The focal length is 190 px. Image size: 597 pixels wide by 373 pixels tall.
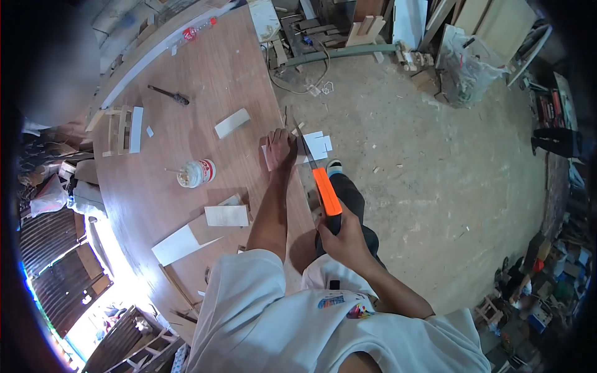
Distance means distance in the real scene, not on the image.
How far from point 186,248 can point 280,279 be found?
1.902ft

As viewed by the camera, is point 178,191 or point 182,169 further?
point 178,191

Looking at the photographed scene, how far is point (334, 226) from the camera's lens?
0.302 m

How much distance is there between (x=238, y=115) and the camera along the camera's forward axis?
0.536 m

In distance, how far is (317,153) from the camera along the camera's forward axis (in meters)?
0.555

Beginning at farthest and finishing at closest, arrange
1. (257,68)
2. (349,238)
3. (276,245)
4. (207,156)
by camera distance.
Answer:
(207,156) → (257,68) → (276,245) → (349,238)

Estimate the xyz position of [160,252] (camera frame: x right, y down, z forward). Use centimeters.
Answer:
(-69.7, 27.9, 66.3)

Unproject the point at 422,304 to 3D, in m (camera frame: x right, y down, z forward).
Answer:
(0.235, 0.231, 0.296)

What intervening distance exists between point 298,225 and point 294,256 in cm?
11.9

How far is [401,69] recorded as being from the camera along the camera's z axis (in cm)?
113.8

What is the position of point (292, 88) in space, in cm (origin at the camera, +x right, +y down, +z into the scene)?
(-11.8, -74.0, 120.9)

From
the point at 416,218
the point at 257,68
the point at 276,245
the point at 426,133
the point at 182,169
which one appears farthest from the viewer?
the point at 416,218

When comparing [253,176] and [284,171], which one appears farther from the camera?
[253,176]

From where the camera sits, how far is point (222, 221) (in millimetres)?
574

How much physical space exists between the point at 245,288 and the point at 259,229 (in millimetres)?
152

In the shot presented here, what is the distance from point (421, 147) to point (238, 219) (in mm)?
1394

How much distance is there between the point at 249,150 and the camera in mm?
573

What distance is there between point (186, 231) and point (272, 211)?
0.451m

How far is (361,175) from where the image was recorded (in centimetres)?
132.7

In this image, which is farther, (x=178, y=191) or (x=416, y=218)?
(x=416, y=218)

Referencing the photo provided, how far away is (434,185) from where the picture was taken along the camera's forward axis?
136.7cm

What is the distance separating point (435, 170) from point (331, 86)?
106.3 centimetres

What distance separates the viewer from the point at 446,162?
131.1 cm
